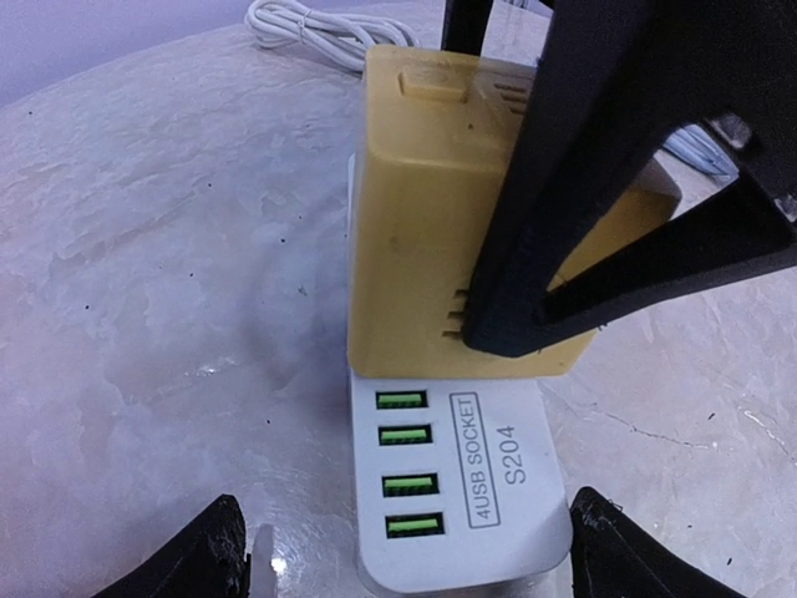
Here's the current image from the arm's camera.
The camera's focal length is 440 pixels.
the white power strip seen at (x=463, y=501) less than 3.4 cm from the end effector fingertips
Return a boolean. true
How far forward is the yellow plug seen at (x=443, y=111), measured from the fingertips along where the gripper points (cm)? ~1.5 cm
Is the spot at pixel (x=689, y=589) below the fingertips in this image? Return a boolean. true
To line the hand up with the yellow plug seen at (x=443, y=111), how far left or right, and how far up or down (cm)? right 0.6 cm; up 8.5 cm
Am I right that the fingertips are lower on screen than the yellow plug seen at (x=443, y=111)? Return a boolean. true
